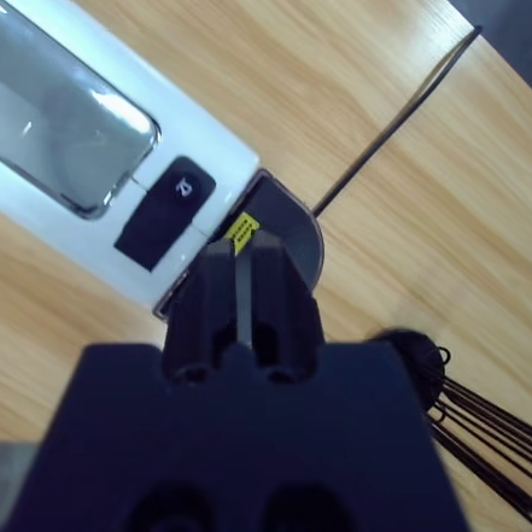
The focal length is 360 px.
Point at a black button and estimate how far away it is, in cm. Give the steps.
Pixel: (180, 193)
Opposite edges: (131, 258), (198, 168)
Span in the image = √((198 - 131)² + (258 - 168)²) = 112 px
Physical span ≈ 4.7 cm
Depth = focal length × physical span / span in the image = 360 × 4.7 / 112 = 15.1 cm
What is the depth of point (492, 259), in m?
0.416
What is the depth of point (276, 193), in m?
0.206
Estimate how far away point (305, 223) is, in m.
0.210
